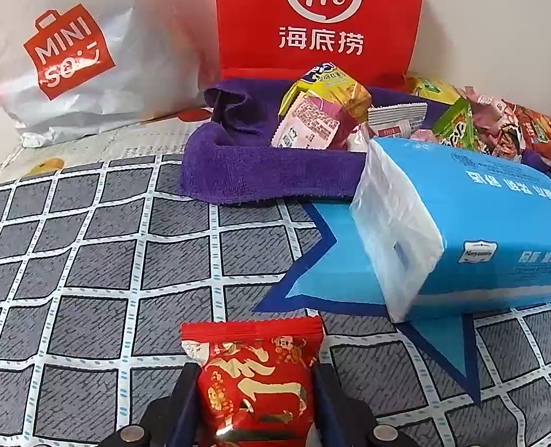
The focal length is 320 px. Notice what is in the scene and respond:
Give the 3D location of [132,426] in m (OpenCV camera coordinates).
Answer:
(-0.037, 0.051, 0.065)

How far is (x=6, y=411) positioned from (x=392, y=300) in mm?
188

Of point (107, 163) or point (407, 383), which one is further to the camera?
point (107, 163)

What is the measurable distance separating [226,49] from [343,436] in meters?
0.374

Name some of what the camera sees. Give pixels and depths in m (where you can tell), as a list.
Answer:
- grey checked bedcover [2,294]: 0.135 m
- purple towel [254,170]: 0.184 m
- red paper bag [318,2]

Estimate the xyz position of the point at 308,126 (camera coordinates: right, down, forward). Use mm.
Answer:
(22, -65, 206)

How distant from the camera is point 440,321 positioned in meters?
0.140

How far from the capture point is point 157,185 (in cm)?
21.0

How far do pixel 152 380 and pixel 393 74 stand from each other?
39.7 cm

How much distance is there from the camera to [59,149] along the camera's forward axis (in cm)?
29.6

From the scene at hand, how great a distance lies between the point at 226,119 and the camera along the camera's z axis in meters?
0.278

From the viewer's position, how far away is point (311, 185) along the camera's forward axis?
0.193 m

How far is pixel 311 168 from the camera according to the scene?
0.188 meters

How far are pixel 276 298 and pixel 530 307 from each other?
6.34 inches

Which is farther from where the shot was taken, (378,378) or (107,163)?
(107,163)

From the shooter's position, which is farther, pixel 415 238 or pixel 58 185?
pixel 58 185

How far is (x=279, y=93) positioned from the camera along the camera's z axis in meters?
0.346

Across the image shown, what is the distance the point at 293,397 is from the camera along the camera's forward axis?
8.6 cm
